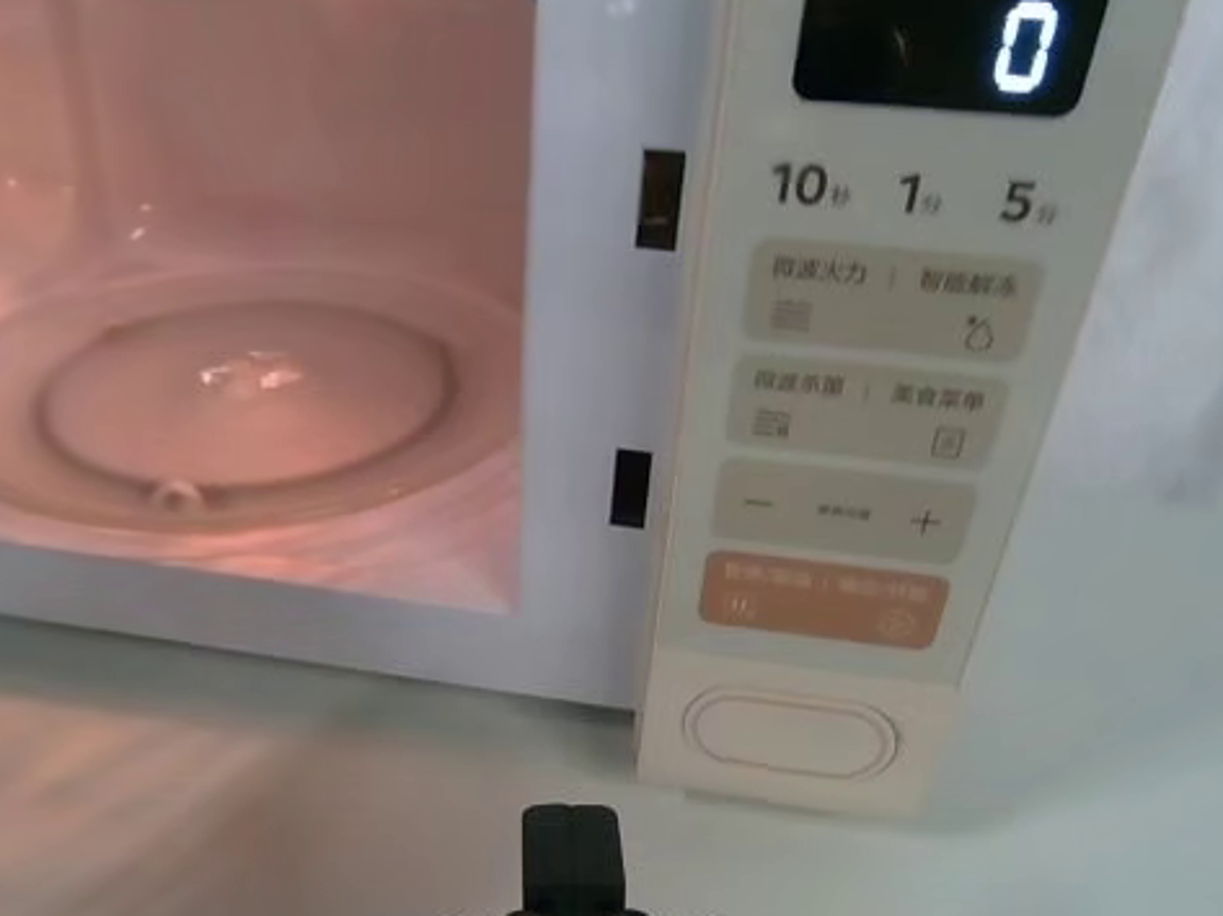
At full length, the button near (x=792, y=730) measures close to 6.5 cm.
